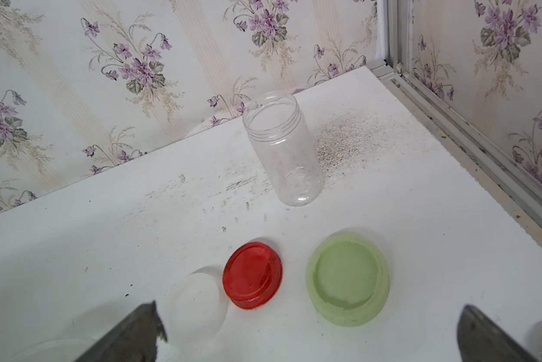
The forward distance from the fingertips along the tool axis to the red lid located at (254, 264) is 7 inches.
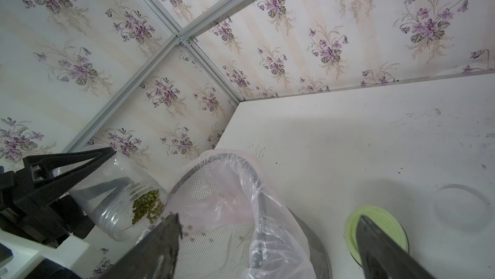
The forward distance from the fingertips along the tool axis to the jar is 4 inches.
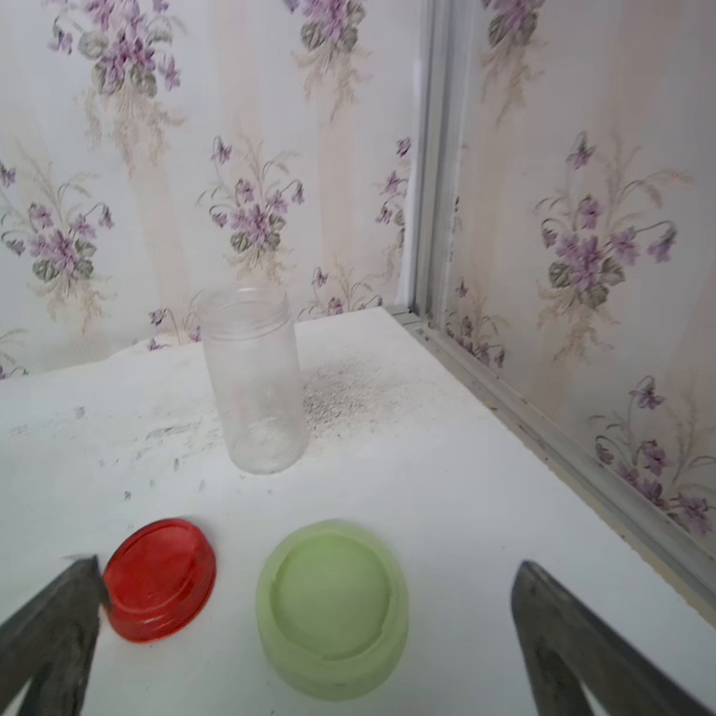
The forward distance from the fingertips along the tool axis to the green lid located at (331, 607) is 3 inches.
